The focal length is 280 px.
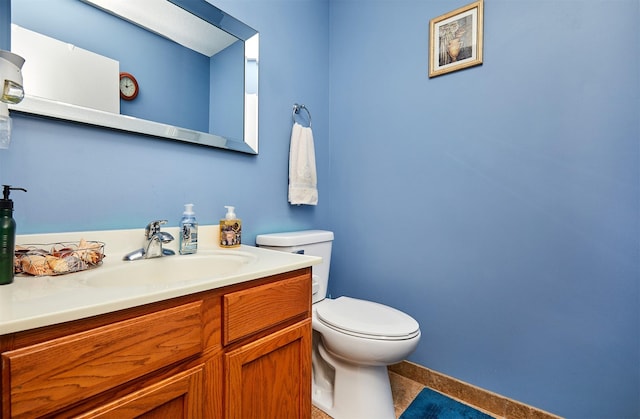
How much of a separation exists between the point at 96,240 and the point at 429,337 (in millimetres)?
1458

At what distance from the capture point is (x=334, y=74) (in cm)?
177

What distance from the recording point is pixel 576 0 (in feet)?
3.44

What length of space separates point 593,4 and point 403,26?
753 mm

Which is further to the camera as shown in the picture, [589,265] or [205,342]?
[589,265]

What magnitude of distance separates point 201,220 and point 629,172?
1.57 m

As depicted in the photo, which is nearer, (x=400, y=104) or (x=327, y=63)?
(x=400, y=104)

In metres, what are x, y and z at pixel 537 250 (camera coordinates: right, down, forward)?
(0.88, 0.17, 1.13)

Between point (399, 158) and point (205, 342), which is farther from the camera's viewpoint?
point (399, 158)

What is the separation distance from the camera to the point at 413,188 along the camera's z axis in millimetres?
1445

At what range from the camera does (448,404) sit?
1265 millimetres

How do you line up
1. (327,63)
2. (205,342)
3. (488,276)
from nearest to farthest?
(205,342) < (488,276) < (327,63)

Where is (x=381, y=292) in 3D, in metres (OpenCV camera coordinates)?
(0.35, 0.47, 1.56)

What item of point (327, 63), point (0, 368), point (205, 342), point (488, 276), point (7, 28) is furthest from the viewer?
point (327, 63)

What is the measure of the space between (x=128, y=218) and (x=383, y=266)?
47.6 inches

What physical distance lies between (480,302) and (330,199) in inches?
38.3

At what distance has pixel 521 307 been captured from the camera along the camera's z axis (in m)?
1.16

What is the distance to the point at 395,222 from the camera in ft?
4.95

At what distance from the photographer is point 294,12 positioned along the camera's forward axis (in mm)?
1524

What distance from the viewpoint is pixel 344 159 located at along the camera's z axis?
172cm

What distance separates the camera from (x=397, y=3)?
4.89 feet

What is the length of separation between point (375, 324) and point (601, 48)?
1.32 m

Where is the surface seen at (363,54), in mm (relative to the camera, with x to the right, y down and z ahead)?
(255, -909, 1631)
